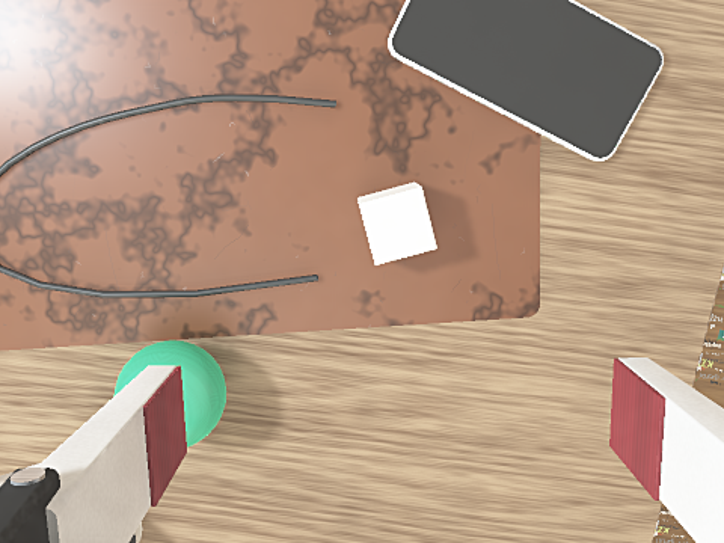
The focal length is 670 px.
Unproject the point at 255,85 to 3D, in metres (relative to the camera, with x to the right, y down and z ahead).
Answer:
(-0.065, -0.113, 0.405)

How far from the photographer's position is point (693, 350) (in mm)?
453

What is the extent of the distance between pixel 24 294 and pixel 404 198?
252 millimetres

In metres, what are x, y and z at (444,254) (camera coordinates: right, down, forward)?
(0.053, -0.011, 0.432)

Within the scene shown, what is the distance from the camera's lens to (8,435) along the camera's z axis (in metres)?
0.447

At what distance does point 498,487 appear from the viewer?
0.469 meters

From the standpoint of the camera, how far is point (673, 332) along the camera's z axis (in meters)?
0.449

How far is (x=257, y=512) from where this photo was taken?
1.529 feet

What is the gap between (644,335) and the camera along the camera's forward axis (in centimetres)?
44.9

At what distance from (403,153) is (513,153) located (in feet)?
0.226

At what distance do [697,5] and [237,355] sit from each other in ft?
1.177

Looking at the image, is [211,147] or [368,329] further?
[368,329]

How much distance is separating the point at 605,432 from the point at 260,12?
0.355 meters

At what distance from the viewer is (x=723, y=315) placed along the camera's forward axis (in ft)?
4.638

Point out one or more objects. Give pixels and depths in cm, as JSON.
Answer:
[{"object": "phone", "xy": [534, 64], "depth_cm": 40.1}, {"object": "ball", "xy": [196, 382], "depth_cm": 38.7}, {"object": "block", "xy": [397, 222], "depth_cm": 38.8}]

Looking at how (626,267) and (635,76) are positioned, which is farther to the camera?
(626,267)

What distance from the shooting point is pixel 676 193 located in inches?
16.91
